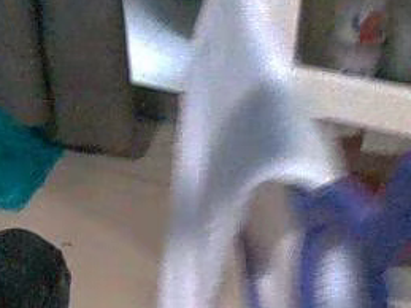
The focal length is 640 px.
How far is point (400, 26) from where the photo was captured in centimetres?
83.5

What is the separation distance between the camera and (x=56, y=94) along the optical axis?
1225 millimetres

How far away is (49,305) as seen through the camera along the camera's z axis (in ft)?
0.300

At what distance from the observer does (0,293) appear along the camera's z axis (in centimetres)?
8.1

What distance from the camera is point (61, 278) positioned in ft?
0.329

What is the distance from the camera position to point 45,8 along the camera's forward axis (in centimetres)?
112.8

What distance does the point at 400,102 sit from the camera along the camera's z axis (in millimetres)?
765

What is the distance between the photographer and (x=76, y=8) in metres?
1.110
